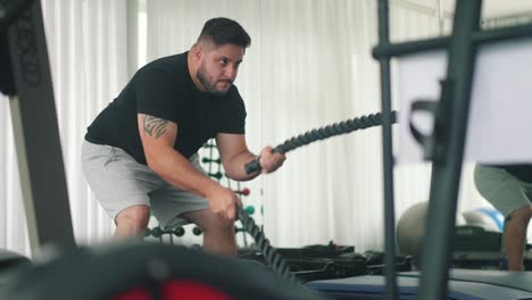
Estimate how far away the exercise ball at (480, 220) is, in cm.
659.8
